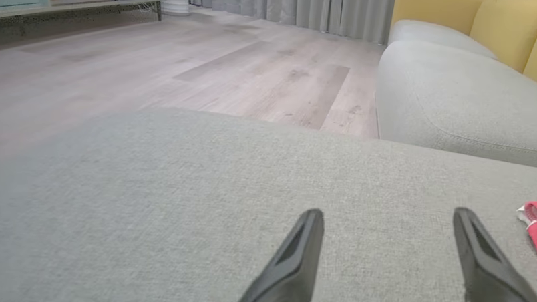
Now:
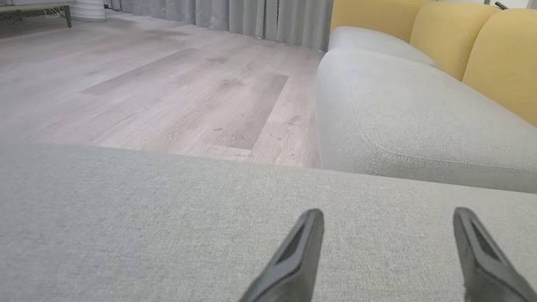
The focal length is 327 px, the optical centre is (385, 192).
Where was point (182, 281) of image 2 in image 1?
[305, 200]
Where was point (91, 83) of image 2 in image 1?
[180, 70]
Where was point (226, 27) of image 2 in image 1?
[293, 22]
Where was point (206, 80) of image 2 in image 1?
[277, 70]
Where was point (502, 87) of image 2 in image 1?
out of view
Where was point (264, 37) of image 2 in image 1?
[328, 31]
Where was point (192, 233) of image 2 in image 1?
[305, 172]
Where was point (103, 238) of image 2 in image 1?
[244, 169]
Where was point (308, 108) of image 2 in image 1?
[367, 98]
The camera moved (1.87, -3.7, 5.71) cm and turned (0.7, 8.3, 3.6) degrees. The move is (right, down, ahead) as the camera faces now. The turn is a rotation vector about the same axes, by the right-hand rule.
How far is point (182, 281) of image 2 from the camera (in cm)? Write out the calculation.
Match in image 1: (305, 200)
Lens distortion: small
Corrected for the turn = (305, 200) rotated by (-0.7, -8.3, -3.6) degrees = (253, 211)
Shift in x = 253 - 182 = 71 px
Pixels from centre = 253 - 385 = -132 px
Depth = (focal length × move right - pixels from centre × move ahead) / shift = (327 × 1.87 - (-132) × 5.71) / 71 = (611.49 - (-753.72)) / 71 = 1365.21 / 71 = 19.2 cm
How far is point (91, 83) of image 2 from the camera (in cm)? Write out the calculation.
Match in image 1: (180, 70)
Lens distortion: too large to triangulate
Estimated depth ≈ 134.2 cm
